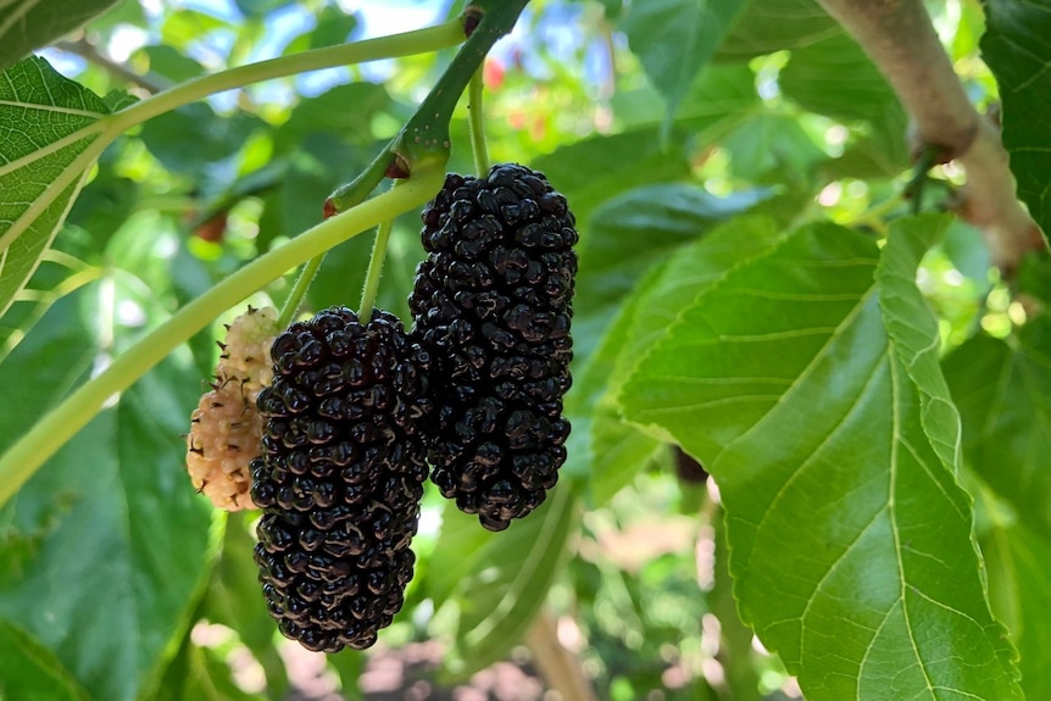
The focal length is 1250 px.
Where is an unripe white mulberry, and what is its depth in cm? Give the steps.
Pixel: (233, 412)
Endpoints: (213, 502), (255, 310)
Span in pixels = √((255 - 213)² + (502 - 310)²) = 197 px
Physical span ≈ 1.7 cm
Depth = focal length × physical span / span in pixels = 1250 × 1.7 / 197 = 10.8 cm
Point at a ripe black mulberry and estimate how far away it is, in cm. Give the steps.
Pixel: (496, 337)
Endpoints: (496, 527), (500, 165)
Span in pixels = √((500 - 496)² + (527 - 165)²) = 362 px
Physical span ≈ 3.1 cm
Depth = focal length × physical span / span in pixels = 1250 × 3.1 / 362 = 10.7 cm
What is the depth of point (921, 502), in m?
0.11
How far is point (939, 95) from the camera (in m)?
0.13
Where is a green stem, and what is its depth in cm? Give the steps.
Pixel: (292, 68)
Endpoints: (106, 117), (462, 27)
Span in pixels = √((462 - 106)² + (117 - 27)²) = 367 px
Physical span ≈ 2.9 cm
Depth = focal length × physical span / span in pixels = 1250 × 2.9 / 367 = 9.9 cm
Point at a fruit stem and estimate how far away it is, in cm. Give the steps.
Pixel: (374, 268)
Endpoints: (362, 322), (396, 181)
Span in pixels = √((396 - 362)² + (322 - 181)²) = 145 px
Physical span ≈ 1.2 cm
Depth = focal length × physical span / span in pixels = 1250 × 1.2 / 145 = 10.3 cm
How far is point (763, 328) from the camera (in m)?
0.13
